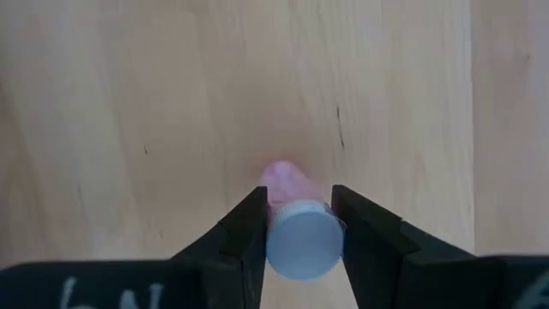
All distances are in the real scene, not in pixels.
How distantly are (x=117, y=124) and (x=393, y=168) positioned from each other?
0.487 feet

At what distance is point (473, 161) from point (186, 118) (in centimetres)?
16.0

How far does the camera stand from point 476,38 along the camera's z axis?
146mm

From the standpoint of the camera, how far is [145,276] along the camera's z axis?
0.111 feet

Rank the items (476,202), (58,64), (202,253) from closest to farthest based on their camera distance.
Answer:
(202,253), (58,64), (476,202)

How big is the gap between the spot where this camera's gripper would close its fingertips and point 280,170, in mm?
38

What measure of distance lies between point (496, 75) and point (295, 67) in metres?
0.110

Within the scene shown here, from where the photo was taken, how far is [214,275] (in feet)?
0.126

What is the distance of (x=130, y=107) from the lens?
0.140 metres

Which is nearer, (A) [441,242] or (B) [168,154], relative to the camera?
(A) [441,242]

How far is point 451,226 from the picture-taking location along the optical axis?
0.161 metres

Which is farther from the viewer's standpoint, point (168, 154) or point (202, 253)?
point (168, 154)

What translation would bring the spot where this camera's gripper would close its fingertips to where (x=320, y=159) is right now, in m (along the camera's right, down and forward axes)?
(0.014, -0.015, 0.041)

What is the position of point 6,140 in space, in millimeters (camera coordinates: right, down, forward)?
(-135, -6, 138)

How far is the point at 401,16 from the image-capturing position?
14.2cm

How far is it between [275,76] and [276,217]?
80 mm

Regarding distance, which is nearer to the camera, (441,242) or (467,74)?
(441,242)

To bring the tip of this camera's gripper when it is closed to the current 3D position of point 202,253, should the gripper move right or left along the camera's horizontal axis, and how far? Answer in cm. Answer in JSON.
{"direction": "left", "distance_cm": 2.6}

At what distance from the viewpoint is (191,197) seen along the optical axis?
0.149 meters

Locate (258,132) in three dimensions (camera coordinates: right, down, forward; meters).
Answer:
(-0.008, -0.011, 0.146)

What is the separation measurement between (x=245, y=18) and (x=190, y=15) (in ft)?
0.088

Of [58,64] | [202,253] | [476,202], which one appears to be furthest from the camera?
[476,202]

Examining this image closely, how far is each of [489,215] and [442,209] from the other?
0.030 metres

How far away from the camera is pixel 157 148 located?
0.472 feet

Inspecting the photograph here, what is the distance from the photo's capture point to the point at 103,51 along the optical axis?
13.5 centimetres

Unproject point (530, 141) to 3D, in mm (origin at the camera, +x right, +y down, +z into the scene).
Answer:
(146, -7, 156)

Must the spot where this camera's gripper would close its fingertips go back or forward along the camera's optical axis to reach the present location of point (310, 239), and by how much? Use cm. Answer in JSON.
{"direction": "back", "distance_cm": 2.0}
